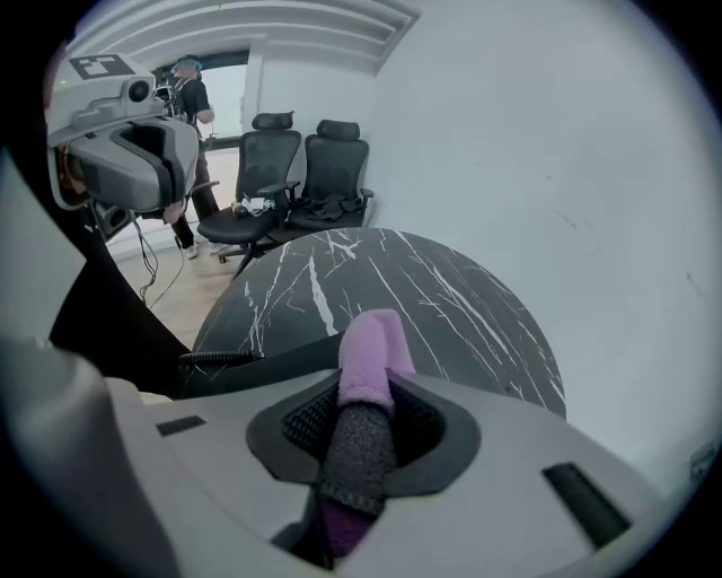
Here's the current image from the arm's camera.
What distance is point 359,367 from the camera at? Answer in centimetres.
~9.6 centimetres
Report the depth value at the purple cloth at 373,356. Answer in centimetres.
~10.3 centimetres
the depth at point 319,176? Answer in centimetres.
~120.7 centimetres
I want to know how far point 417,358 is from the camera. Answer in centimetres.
~25.7 centimetres
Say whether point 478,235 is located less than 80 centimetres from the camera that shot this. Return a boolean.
true
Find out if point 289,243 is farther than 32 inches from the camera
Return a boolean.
false
